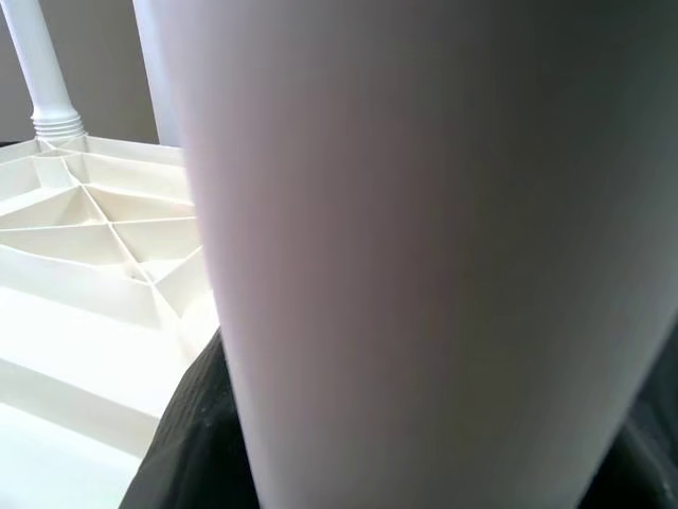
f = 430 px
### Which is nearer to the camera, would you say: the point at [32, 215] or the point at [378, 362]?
the point at [378, 362]

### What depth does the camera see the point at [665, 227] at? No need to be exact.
approximately 43 mm

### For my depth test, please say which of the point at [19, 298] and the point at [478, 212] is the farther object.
the point at [19, 298]

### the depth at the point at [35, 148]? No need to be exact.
approximately 443 mm

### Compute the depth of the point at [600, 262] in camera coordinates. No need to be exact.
approximately 44 mm

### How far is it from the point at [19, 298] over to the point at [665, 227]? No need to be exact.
approximately 295 mm

